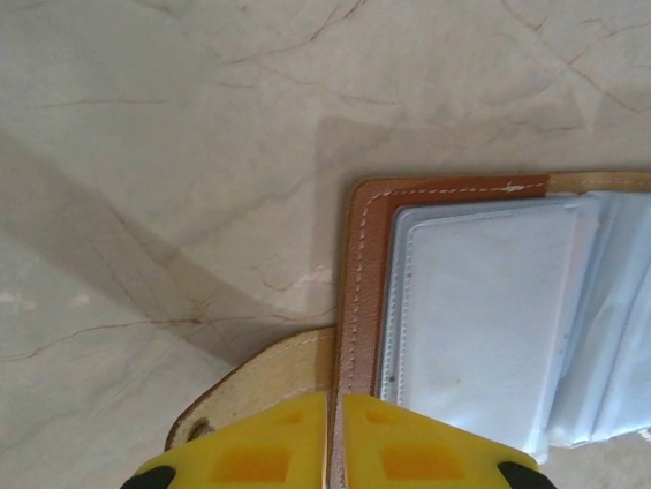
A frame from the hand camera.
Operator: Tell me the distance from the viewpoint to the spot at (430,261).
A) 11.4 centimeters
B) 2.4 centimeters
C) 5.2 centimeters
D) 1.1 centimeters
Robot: A) 11.4 centimeters
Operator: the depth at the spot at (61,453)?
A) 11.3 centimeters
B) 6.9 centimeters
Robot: A) 11.3 centimeters
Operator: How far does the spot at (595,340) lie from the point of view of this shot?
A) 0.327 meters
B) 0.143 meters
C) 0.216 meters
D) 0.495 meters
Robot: B) 0.143 meters
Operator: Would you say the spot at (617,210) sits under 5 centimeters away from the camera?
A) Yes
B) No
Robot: B) No
